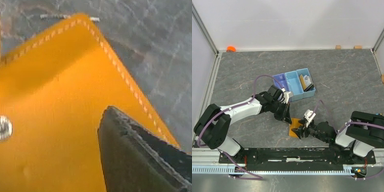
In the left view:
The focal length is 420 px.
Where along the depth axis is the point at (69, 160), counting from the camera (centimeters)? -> approximately 16.5 centimeters
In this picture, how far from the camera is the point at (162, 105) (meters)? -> approximately 0.184 meters
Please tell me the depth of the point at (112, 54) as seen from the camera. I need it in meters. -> approximately 0.177 meters
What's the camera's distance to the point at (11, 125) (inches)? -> approximately 6.6 inches
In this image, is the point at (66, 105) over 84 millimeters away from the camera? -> yes
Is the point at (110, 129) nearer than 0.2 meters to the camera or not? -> yes
